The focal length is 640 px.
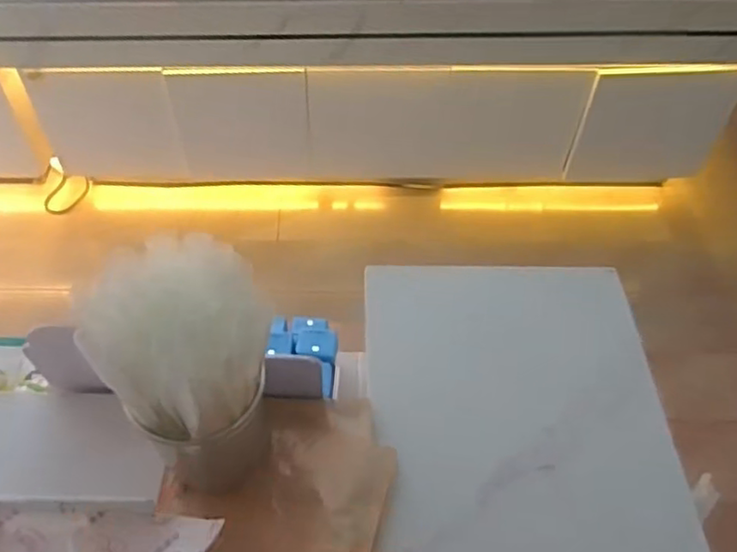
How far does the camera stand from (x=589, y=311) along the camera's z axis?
28.24 inches

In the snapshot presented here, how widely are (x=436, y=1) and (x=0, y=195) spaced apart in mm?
1524

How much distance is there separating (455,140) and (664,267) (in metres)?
0.859

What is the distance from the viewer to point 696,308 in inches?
86.58

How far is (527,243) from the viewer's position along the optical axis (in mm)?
2336

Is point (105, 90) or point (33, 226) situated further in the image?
point (33, 226)

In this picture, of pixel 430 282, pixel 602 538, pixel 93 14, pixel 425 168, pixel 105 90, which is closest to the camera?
pixel 602 538

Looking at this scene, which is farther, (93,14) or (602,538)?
(93,14)

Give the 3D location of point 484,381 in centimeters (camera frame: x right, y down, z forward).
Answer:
(12.1, 11.1, 68.7)

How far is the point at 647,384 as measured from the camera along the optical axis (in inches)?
26.20

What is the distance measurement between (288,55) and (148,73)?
1.303 ft

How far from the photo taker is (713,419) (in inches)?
83.36

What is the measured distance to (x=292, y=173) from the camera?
2.030 meters

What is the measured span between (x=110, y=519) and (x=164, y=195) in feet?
5.541

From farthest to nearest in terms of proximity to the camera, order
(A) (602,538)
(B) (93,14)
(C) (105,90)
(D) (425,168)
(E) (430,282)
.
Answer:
1. (D) (425,168)
2. (C) (105,90)
3. (B) (93,14)
4. (E) (430,282)
5. (A) (602,538)

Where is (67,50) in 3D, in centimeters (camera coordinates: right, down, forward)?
(-82.2, -61.8, 169.1)

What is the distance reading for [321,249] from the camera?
2.109 meters

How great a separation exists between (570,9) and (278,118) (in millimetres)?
851

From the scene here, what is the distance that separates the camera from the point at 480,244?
225.8 cm

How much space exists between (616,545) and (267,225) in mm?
1563

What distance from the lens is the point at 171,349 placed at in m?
0.419

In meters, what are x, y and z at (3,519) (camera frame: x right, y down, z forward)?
(-0.327, 0.218, 0.550)

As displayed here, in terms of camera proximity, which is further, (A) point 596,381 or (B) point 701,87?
(B) point 701,87
